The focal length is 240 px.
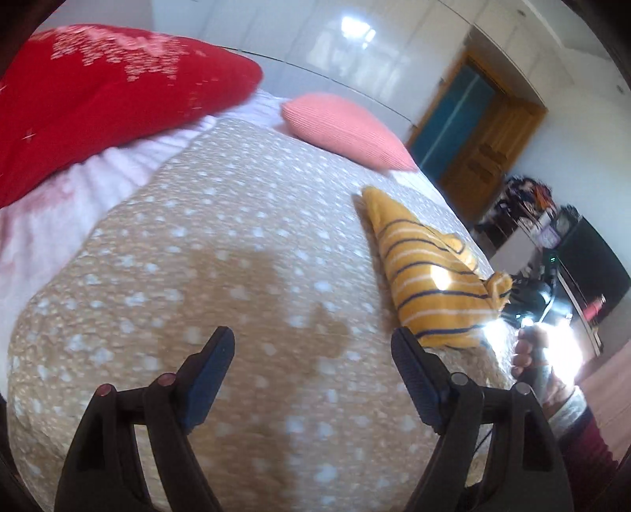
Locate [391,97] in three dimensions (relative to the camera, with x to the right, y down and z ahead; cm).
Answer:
(73.7, -155.6, 178.3)

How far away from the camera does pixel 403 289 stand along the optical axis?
0.27m

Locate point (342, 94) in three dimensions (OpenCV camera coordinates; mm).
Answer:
(270, -1517, 1768)

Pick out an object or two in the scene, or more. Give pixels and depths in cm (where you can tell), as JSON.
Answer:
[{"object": "tan speckled bedspread", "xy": [237, 256], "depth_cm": 25.0}, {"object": "wooden door", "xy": [485, 150], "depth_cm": 235.6}, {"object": "pink cushion", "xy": [347, 130], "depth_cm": 57.6}, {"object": "red snowflake cushion", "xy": [99, 102]}]

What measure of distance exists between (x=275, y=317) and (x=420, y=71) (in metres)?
2.51

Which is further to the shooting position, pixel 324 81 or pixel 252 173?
pixel 324 81

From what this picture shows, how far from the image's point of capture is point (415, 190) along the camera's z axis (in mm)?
764

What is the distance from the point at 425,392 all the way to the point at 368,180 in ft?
1.93

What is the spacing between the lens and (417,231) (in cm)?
32.1

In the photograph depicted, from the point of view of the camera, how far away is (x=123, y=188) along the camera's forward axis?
9.23 inches

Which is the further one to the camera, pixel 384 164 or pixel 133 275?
pixel 384 164

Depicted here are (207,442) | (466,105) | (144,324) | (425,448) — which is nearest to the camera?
(207,442)

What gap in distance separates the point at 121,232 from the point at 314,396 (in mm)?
245

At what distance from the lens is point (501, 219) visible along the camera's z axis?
6.384ft

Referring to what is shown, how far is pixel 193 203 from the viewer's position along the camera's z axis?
0.27 m

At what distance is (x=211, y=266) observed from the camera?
0.23 metres

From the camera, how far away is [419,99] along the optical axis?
5.833ft

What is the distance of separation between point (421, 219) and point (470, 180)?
2881mm
